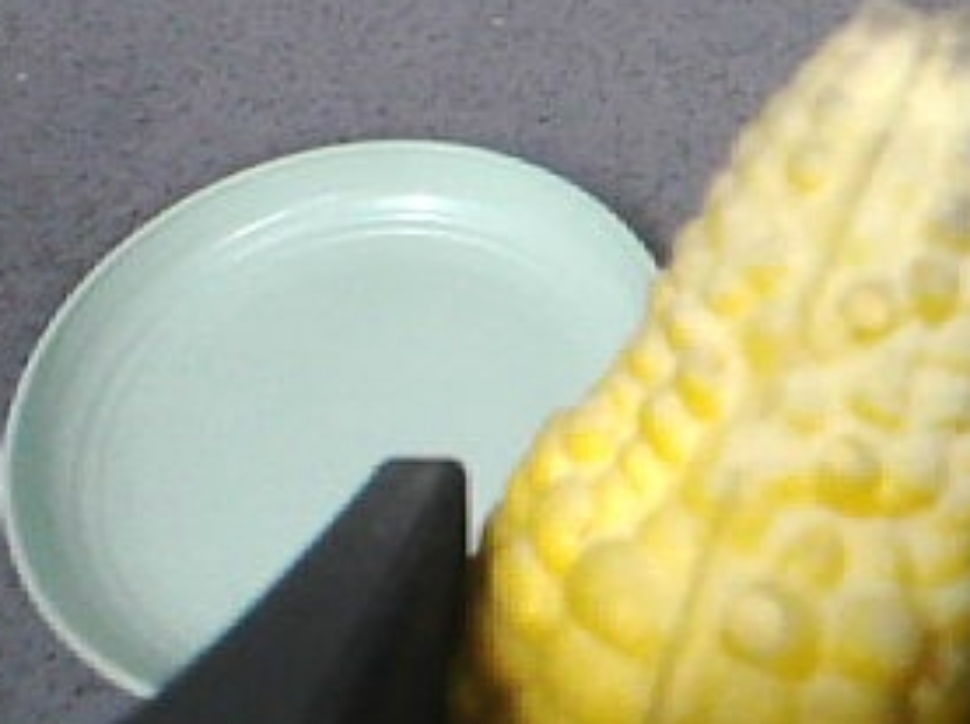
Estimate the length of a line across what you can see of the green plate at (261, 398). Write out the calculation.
Actual size ≈ 19.8 cm
Edges: (4, 526), (622, 221)
Size in pixels = √((622 − 4)² + (526 − 221)²) = 689 px
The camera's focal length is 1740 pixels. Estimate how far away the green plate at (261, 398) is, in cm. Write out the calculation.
Depth = focal length × actual size / size in pixels = 1740 × 19.8 / 689 = 50.0 cm
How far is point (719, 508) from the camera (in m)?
0.101
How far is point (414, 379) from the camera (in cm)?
53.8
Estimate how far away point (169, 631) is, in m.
0.480
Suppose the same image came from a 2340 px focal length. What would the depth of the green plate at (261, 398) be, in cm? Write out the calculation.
Depth = focal length × actual size / size in pixels = 2340 × 19.8 / 689 = 67.2 cm
